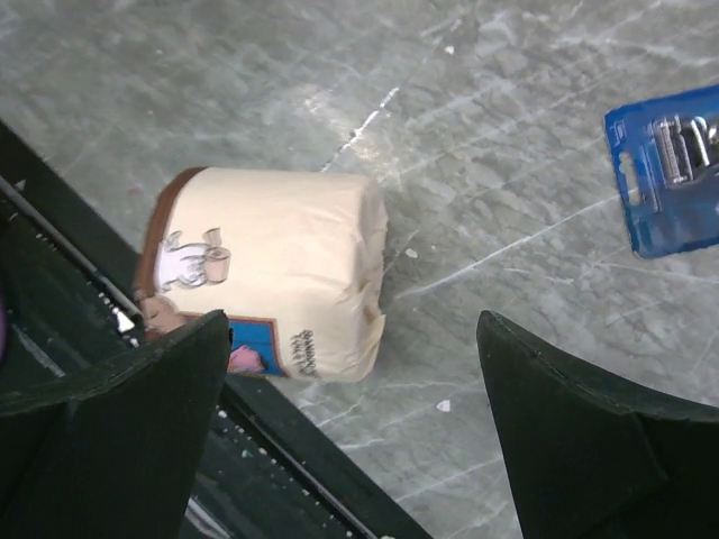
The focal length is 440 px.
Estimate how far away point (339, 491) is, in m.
0.308
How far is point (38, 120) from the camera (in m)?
0.326
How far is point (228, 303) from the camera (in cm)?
20.4
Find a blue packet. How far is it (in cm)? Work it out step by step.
Pixel: (663, 139)
Edges: (659, 97), (692, 250)
Span in pixels = sqrt((692 - 659)**2 + (250 - 97)**2) = 157 px
Real span ~ 10.3 cm
Distance from the camera = focal length * real span / span in pixels = 440 * 10.3 / 157 = 28.9 cm
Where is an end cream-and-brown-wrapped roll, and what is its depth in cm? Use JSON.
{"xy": [278, 249], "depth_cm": 20.4}
